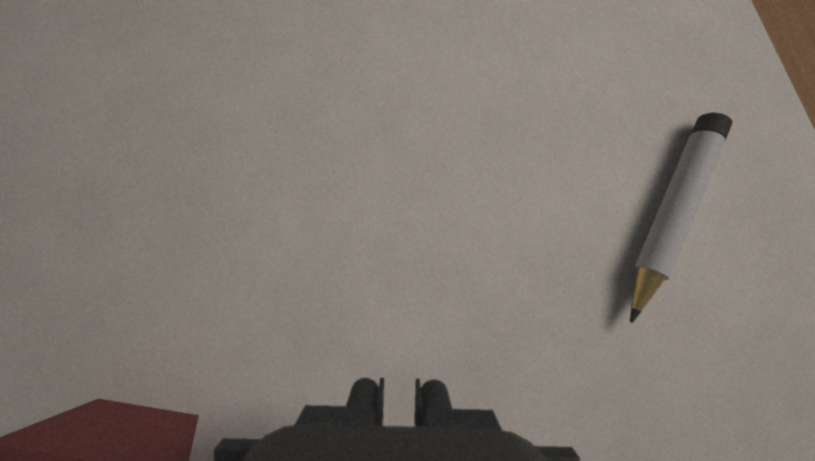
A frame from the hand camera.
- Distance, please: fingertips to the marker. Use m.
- About 0.189 m
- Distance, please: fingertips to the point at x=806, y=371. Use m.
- About 0.249 m
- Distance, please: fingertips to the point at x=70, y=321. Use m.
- About 0.203 m
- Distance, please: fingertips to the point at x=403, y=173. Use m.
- About 0.131 m
